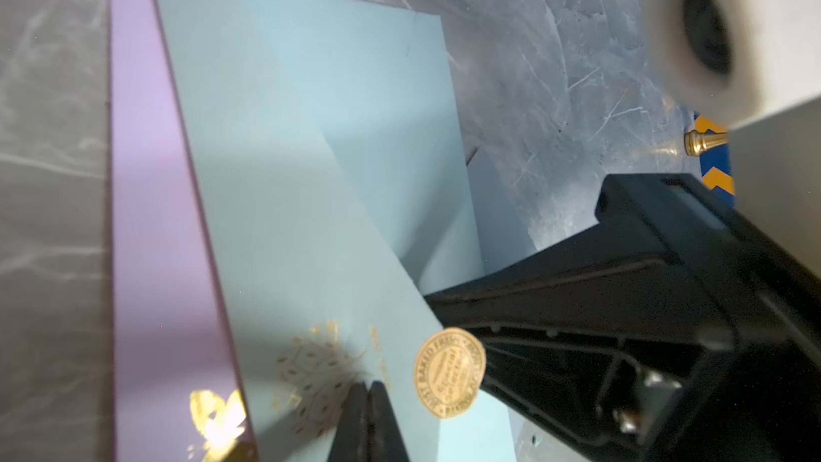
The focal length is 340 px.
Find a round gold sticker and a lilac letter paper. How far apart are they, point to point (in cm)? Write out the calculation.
Round gold sticker: at (449, 371), depth ≈ 11.2 cm
Lilac letter paper: at (160, 248), depth ≈ 8.0 cm
Gap in the image plane ≈ 8.7 cm
Depth gap = 11.2 - 8.0 = 3.2 cm
Straight-line distance = √(gap in the image plane² + depth gap²) = √(8.7² + 3.2²) = 9.3 cm
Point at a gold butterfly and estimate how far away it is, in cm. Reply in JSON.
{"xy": [216, 434], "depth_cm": 8.3}
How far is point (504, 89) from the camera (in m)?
0.178
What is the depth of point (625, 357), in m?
0.089
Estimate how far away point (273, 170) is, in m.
0.090
